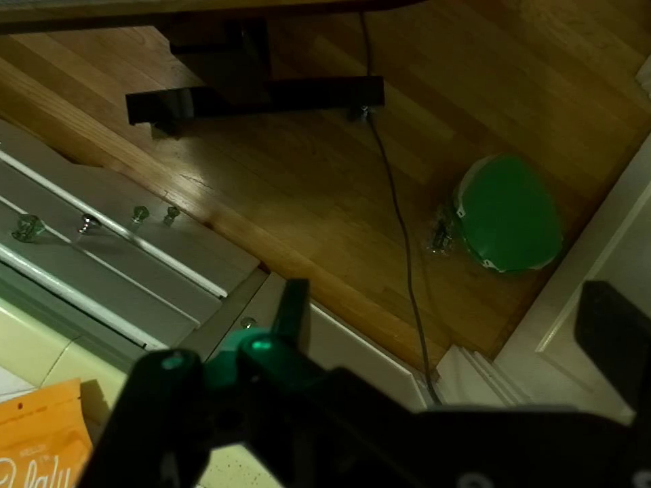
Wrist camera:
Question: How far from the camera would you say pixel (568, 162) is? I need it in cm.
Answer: 138.3 cm

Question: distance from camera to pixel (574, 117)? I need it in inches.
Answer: 53.9 in

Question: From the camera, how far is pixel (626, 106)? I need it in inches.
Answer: 53.7 in

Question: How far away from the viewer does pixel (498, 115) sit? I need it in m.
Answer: 1.371 m

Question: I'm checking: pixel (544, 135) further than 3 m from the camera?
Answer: No

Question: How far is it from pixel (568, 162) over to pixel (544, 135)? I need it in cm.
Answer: 10.3 cm

